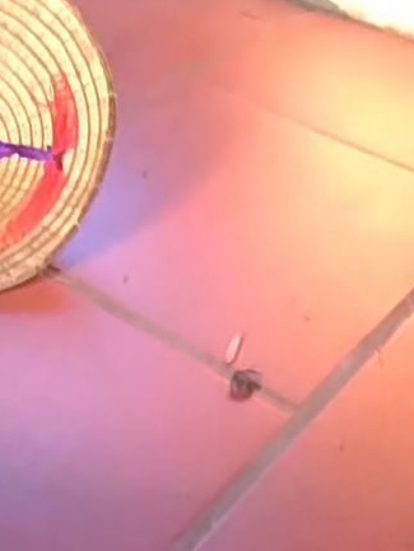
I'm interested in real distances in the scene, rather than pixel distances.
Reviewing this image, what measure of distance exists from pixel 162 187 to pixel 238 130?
0.611 ft

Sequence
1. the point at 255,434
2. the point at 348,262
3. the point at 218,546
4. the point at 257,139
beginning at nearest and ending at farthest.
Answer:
the point at 218,546, the point at 255,434, the point at 348,262, the point at 257,139

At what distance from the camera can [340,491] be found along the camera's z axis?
870 mm

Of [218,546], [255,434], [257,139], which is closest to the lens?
[218,546]

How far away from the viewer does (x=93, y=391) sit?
36.94 inches

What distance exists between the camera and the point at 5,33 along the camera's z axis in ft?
3.592

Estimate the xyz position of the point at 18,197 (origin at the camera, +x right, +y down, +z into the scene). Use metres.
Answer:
(-0.218, -0.090, 1.091)

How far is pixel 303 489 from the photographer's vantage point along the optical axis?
86.2cm

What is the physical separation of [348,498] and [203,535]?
14.3 cm

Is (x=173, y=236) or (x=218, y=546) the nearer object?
(x=218, y=546)

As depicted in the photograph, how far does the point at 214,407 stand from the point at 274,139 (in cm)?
53.7

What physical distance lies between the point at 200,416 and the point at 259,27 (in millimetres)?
881

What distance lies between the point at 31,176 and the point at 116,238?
127 mm

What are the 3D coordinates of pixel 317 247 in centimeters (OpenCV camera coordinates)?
(13.4, -3.3, 117.5)

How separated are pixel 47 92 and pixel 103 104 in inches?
3.56

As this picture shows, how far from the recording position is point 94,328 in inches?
39.05

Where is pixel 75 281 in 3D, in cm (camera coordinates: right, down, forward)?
(-14.5, 0.7, 104.3)

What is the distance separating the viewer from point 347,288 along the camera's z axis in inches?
44.08

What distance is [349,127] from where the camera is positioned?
1.395 metres

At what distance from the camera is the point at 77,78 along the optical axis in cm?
107.4

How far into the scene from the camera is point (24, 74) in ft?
3.650

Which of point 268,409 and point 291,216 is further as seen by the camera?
point 291,216

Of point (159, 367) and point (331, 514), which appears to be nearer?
point (331, 514)
